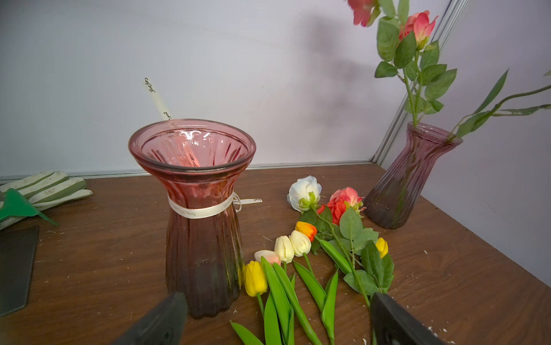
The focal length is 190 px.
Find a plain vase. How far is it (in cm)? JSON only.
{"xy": [196, 153], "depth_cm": 19.3}
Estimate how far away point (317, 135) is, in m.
0.630
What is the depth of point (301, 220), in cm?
41.8
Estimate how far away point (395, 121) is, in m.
0.709
